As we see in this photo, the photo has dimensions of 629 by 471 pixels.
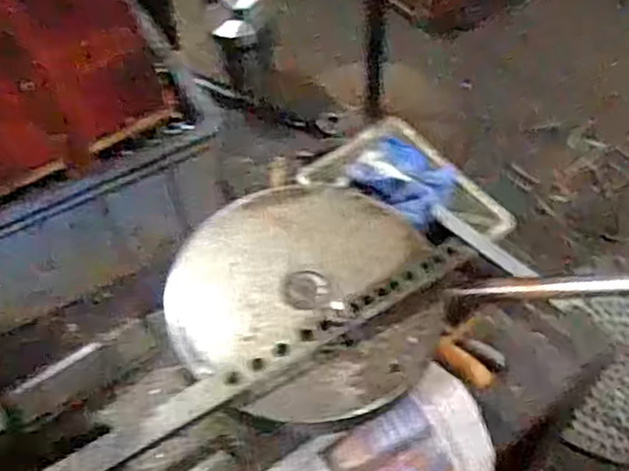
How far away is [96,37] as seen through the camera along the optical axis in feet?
1.73

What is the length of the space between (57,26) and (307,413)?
1.057ft

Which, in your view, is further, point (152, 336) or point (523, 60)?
point (523, 60)

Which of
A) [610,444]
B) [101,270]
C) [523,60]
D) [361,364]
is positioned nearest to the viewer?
[361,364]

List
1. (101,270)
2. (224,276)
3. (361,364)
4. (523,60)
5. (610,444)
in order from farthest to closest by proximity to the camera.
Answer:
(523,60), (610,444), (101,270), (224,276), (361,364)

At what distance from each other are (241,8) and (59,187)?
282mm

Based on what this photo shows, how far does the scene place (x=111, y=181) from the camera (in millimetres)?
604

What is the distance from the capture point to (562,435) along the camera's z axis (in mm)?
1279

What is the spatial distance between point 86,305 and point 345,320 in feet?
1.00

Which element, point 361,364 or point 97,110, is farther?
point 97,110

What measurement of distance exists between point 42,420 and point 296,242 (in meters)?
0.21

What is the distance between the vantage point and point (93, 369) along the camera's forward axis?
19.46 inches

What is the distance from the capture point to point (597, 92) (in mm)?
2045

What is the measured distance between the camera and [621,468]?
124.1cm

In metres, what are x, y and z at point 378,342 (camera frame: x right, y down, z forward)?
(0.041, 0.070, 0.464)

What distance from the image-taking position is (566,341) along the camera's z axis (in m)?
1.35

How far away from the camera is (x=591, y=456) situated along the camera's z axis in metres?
1.25

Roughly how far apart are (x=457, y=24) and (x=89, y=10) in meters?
1.67

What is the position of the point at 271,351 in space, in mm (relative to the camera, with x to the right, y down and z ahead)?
(-28, 76, 460)

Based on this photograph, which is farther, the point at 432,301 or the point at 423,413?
the point at 423,413

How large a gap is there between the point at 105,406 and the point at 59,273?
19.7 cm

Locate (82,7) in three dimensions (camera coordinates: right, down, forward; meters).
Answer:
(-0.167, -0.164, 0.510)

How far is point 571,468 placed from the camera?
4.109 ft
